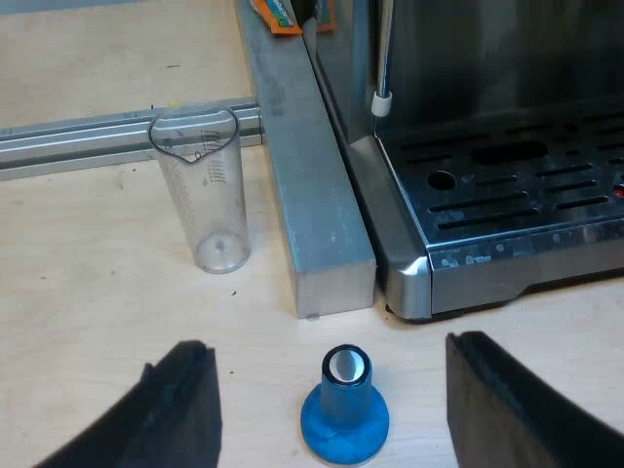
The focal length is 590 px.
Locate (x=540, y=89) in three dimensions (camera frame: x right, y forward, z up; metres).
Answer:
(0.161, 0.433, 0.116)

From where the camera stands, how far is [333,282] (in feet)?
1.202

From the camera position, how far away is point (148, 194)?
1.541 feet

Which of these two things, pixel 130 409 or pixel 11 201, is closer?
pixel 130 409

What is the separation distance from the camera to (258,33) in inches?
20.73

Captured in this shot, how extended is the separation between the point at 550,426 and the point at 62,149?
1.536 ft

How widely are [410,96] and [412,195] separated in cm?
7.5

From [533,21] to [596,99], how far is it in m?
0.099

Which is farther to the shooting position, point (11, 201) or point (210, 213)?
point (11, 201)

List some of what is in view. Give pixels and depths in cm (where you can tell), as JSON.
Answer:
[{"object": "square metal bar", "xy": [312, 185], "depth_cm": 40.2}, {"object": "clear measuring glass", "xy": [208, 195]}, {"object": "espresso machine", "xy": [487, 185], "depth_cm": 39.2}, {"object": "aluminium rail", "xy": [88, 141], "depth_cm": 47.1}, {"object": "blue tamper", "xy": [344, 408], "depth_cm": 30.0}]

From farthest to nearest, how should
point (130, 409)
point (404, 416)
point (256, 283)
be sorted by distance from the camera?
point (256, 283), point (404, 416), point (130, 409)

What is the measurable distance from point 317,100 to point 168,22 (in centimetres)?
26.8

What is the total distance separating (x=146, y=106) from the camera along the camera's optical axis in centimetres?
54.1

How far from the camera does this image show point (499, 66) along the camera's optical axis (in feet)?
1.346

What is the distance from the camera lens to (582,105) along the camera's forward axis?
447 millimetres

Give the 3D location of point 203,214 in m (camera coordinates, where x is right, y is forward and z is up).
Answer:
(-0.074, 0.375, 0.022)

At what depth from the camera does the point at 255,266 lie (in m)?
0.421

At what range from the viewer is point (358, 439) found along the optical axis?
32.1 cm
